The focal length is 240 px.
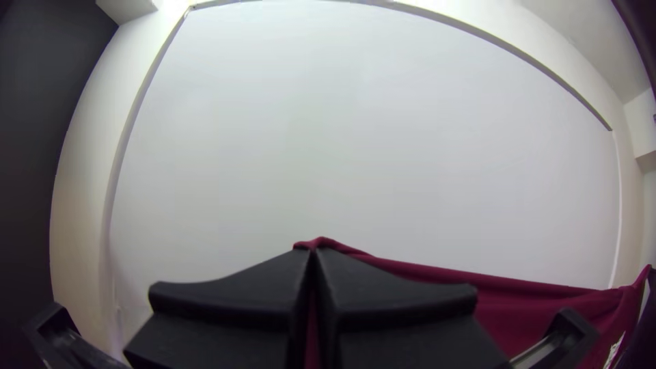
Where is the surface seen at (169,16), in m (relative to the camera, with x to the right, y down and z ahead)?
(-0.523, -0.637, 0.575)

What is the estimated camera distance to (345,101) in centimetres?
45.5

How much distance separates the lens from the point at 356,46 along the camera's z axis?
465 mm

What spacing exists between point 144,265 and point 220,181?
31.7 cm

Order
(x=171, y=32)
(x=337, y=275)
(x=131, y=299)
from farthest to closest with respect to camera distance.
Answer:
(x=171, y=32) > (x=131, y=299) > (x=337, y=275)

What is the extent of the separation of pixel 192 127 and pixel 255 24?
0.328m

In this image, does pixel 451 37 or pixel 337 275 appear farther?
pixel 451 37

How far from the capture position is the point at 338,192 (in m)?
0.439

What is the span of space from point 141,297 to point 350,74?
75.9 cm

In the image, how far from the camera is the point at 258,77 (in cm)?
48.7

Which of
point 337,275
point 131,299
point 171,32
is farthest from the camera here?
point 171,32

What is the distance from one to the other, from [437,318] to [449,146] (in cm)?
47.2

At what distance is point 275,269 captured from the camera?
2.69 inches

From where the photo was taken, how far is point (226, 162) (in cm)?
47.3

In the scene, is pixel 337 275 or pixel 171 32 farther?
pixel 171 32

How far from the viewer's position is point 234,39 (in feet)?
1.686

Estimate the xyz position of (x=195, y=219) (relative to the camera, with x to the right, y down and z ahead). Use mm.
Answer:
(-252, 66, 467)

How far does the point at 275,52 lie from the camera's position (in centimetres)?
49.0

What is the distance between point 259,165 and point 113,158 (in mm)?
493

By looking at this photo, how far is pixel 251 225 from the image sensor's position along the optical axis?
1.482 feet

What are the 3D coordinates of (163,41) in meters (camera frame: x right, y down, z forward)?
(-0.492, -0.492, 0.554)

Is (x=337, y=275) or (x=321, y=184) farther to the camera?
(x=321, y=184)

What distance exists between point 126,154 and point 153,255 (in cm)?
30.1
